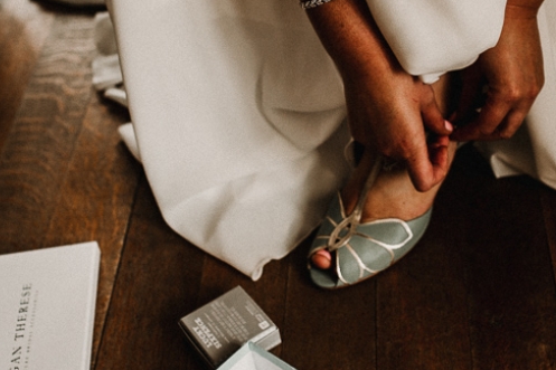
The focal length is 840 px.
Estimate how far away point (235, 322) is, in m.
0.998
